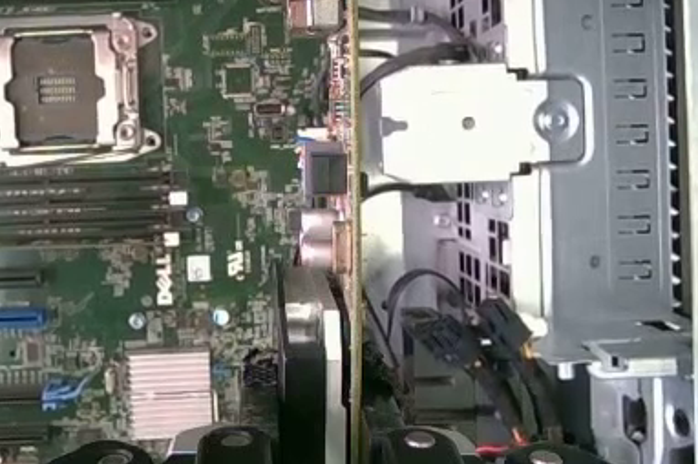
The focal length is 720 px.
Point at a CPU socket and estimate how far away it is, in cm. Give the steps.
Position in the image: (55, 77)
Endpoints: (54, 15), (61, 161)
Apparent size = √((61 − 54)² + (161 − 15)²) = 146 px
Actual size ≈ 7.5 cm
Depth = focal length × actual size / apparent size = 720 × 7.5 / 146 = 37.0 cm
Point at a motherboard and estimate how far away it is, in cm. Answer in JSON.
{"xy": [31, 205], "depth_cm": 36.8}
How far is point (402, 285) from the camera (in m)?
0.36
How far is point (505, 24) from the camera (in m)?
0.30
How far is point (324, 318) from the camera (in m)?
0.14
